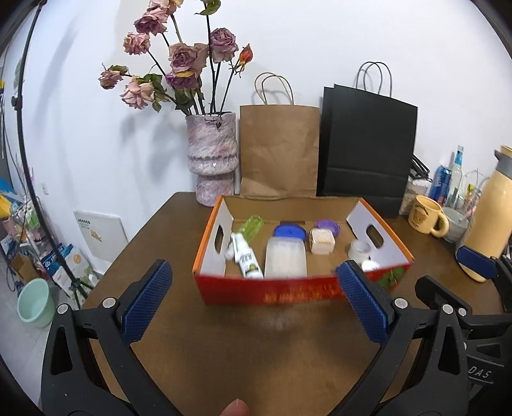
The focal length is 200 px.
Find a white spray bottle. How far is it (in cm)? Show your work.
Pixel: (246, 258)
Endpoints: (234, 261), (253, 252)
Span in the image = sqrt((253 - 234)^2 + (261 - 252)^2) = 21 px
Real span ≈ 3.3 cm
Depth = focal length * real span / span in the image = 200 * 3.3 / 21 = 31.4 cm
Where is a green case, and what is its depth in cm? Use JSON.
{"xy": [252, 226], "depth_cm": 39.1}
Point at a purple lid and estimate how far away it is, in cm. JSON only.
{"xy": [327, 226], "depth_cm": 39.4}
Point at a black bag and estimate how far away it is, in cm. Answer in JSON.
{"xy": [367, 147], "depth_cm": 40.0}
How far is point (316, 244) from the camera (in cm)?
33.9
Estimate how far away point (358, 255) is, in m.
0.314
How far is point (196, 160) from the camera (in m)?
0.442
